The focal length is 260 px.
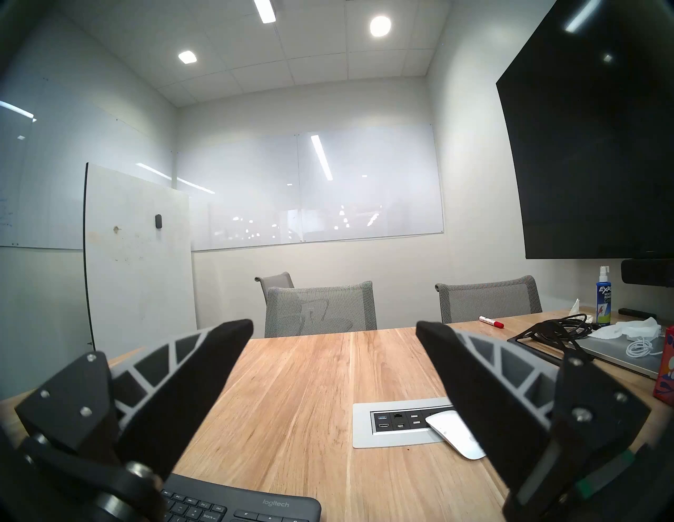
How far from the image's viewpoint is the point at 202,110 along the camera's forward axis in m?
2.888

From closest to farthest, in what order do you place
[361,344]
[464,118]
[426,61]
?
[361,344] < [464,118] < [426,61]

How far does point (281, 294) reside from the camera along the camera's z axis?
108.4 cm

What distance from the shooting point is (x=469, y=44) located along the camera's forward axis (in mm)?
1571

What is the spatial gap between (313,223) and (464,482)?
2585 millimetres

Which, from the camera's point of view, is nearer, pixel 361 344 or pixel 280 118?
pixel 361 344

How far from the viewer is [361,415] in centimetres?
41.2

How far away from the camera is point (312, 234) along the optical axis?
2.725 metres

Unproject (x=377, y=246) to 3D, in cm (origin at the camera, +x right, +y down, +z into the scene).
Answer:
(45.9, -9.6, 265.8)

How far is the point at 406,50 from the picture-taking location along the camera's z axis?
7.421ft

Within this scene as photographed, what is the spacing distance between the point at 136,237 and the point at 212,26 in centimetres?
190.1

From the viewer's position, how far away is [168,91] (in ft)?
8.383

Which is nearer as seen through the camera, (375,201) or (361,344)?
(361,344)

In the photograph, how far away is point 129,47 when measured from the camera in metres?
1.745

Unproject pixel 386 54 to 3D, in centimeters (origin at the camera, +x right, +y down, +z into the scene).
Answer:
(53.6, -201.8, 233.5)

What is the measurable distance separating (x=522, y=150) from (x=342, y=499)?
1.444 m

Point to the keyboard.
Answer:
(241,508)

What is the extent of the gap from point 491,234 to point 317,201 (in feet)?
5.549
